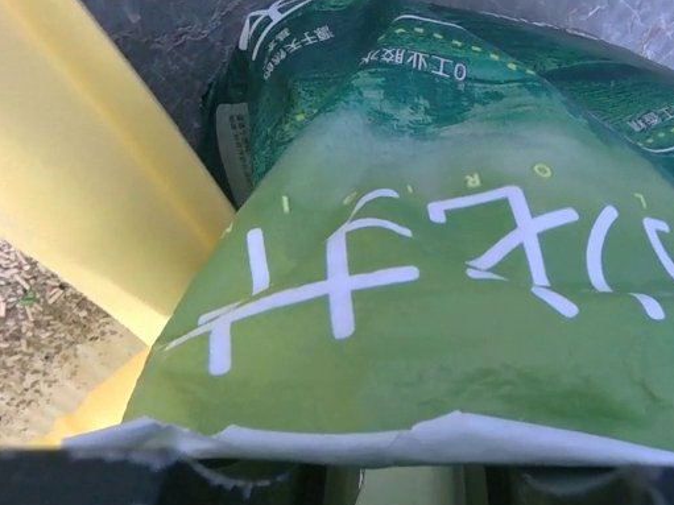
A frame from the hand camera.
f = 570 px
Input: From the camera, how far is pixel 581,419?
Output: roughly 69 millimeters
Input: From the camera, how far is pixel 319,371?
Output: roughly 72 millimeters
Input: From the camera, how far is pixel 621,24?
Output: roughly 310 millimeters
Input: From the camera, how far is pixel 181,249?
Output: roughly 153 millimeters
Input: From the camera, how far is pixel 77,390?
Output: roughly 270 millimeters
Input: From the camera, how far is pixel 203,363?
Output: roughly 76 millimeters
